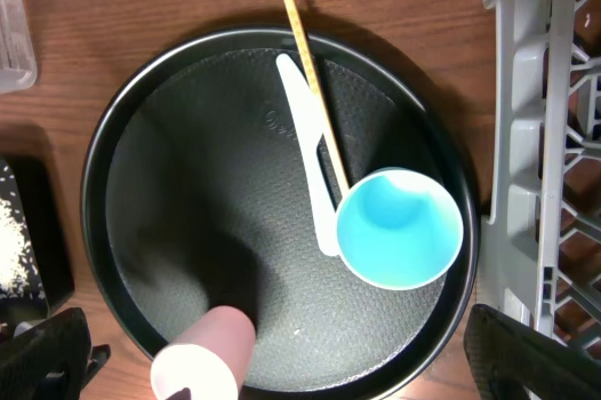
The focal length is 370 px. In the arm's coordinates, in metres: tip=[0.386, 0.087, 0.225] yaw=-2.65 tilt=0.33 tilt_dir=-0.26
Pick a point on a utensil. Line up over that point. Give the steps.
Utensil: pixel (301, 100)
Where the gripper would land: (336, 209)
Gap right in the picture ≈ -0.038 m
Gap up in the picture ≈ 0.074 m
Picture right, in the arm's axes = (cos(yaw), sin(yaw)) = (cos(-2.65), sin(-2.65)) = (-0.882, -0.472)
Picture up, in the arm's axes = (-sin(yaw), cos(yaw)) = (0.472, -0.882)
Move = gap right * picture right + gap up * picture up = -0.038 * (-0.882, -0.472) + 0.074 * (0.472, -0.882) = (0.068, -0.047) m
Goal = tip + move = (0.386, 0.087) + (0.068, -0.047) = (0.454, 0.040) m
Length of the move = sqrt(0.068^2 + (-0.047)^2) = 0.083 m
Lined up before the move (within 0.02 m)? 0.083 >= 0.02, so no
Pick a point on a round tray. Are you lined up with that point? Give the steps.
Round tray: pixel (197, 221)
Where the gripper would land: (336, 209)
Gap right in the picture ≈ -0.139 m
Gap up in the picture ≈ -0.038 m
Picture right, in the arm's axes = (cos(yaw), sin(yaw)) = (cos(-2.65), sin(-2.65)) = (-0.882, -0.472)
Picture up, in the arm's axes = (-sin(yaw), cos(yaw)) = (0.472, -0.882)
Move = gap right * picture right + gap up * picture up = -0.139 * (-0.882, -0.472) + (-0.038) * (0.472, -0.882) = (0.105, 0.099) m
Goal = tip + move = (0.386, 0.087) + (0.105, 0.099) = (0.491, 0.186) m
Length of the move = sqrt(0.105^2 + 0.099^2) = 0.144 m
Lined up (within 0.02 m)? 0.144 >= 0.02, so no
